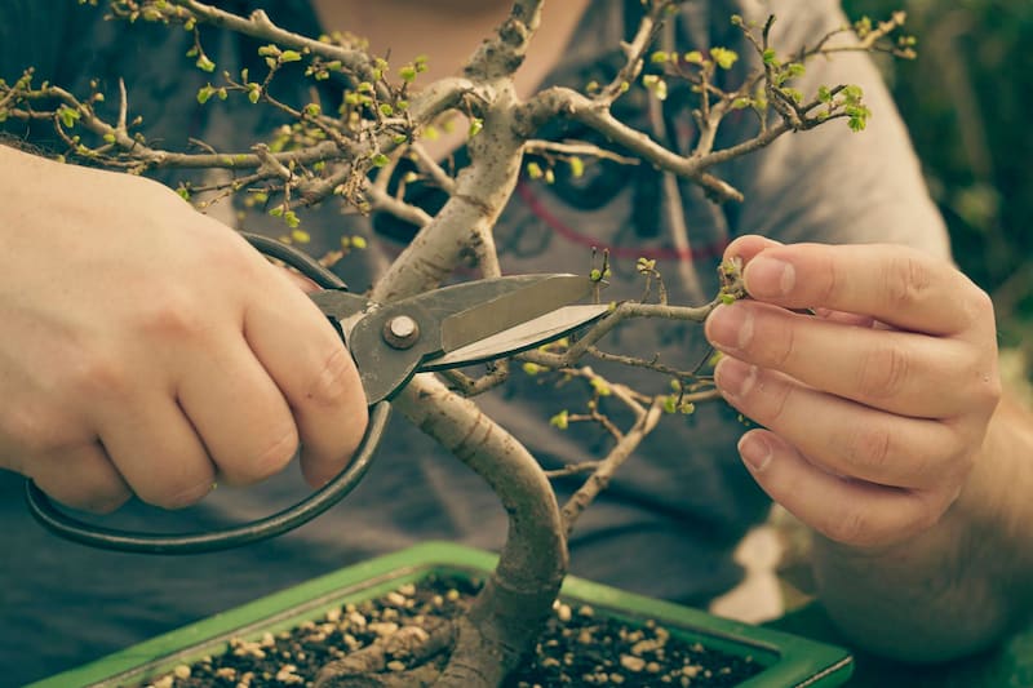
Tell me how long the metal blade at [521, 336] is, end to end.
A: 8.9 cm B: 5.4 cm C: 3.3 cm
B: 5.4 cm

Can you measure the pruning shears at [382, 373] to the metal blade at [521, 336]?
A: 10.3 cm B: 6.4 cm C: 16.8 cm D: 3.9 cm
D: 3.9 cm

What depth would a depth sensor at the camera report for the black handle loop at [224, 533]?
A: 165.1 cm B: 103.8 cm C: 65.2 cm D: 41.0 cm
D: 41.0 cm

